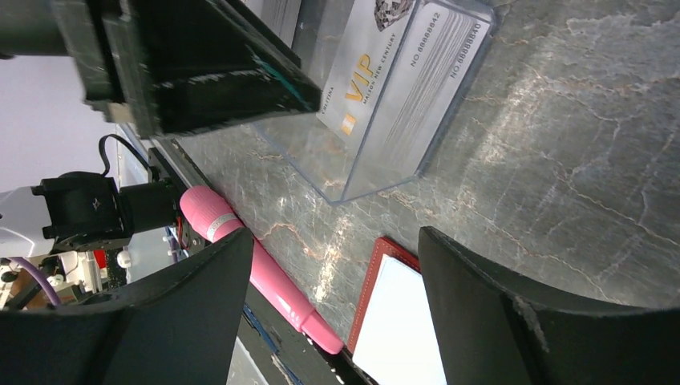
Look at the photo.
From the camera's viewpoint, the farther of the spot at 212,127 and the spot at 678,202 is the spot at 212,127.
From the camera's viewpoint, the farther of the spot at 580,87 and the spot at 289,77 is the spot at 289,77.
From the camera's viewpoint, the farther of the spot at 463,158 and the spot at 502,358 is the spot at 463,158.
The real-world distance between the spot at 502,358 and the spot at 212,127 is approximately 142 millimeters.
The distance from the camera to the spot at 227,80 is 156 millimeters.
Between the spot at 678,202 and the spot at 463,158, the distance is 81 millimeters.
